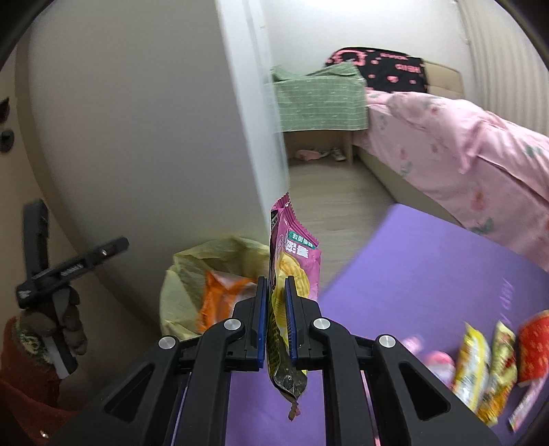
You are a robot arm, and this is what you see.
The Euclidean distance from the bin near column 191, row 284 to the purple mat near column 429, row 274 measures 414 millimeters.
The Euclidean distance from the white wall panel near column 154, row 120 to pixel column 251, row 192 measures 200 millimeters.
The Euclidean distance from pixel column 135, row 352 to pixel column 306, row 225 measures 1045 millimeters.
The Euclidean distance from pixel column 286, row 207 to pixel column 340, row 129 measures 1619 millimeters.
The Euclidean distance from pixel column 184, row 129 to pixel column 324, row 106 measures 1488 millimeters.
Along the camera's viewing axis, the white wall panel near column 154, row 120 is 253 millimeters out.
